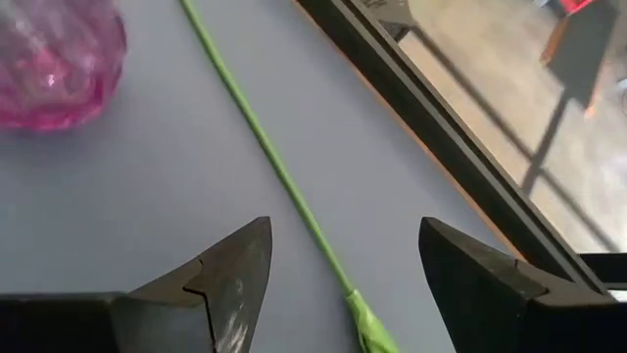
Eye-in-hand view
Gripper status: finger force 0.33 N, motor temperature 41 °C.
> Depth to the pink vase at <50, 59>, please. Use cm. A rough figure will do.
9 cm.
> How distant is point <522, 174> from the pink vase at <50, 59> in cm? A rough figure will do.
191 cm.
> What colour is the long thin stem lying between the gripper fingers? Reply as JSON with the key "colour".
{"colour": "green"}
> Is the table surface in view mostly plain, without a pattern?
Yes, it's plain.
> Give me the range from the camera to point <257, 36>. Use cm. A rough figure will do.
18 cm.
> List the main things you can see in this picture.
Gripper fingers, a thin stem, a see-through object, a tabletop, the floor
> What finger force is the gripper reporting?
0.33 N
